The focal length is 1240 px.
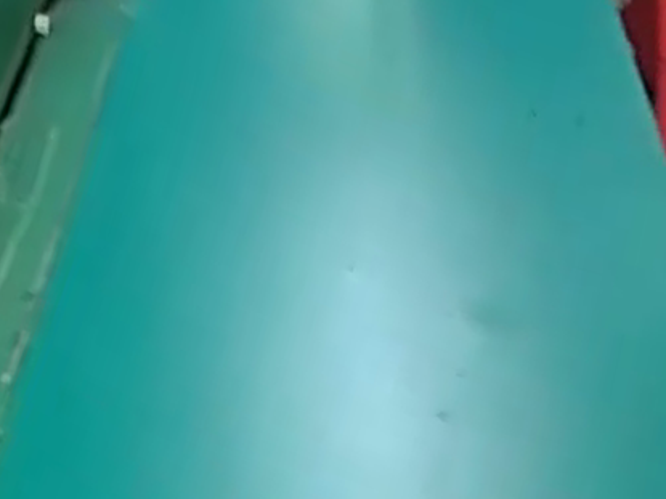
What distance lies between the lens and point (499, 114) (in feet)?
2.234

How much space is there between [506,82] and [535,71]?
0.90 inches

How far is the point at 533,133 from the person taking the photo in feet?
2.208

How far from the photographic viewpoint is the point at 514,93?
0.684 meters

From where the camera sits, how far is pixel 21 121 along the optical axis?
689 mm

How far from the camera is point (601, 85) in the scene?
68.1 centimetres

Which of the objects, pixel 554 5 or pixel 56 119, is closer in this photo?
pixel 56 119

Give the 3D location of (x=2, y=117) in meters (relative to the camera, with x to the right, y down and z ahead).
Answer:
(-0.182, -0.072, 0.697)

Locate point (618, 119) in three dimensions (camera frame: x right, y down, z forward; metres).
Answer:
(0.151, -0.069, 0.654)

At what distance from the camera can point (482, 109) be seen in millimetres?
681

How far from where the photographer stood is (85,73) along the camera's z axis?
75.3 cm

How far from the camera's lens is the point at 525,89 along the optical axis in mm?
685

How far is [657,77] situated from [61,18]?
1175 mm

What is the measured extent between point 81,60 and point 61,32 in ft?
0.133

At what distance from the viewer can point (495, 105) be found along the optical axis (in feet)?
2.233

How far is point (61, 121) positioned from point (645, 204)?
0.323 metres

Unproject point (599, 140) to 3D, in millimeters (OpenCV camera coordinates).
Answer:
(140, -57, 651)

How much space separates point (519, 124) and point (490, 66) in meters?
0.045

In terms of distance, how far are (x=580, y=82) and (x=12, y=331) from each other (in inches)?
13.22

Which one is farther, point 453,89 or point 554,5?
point 554,5
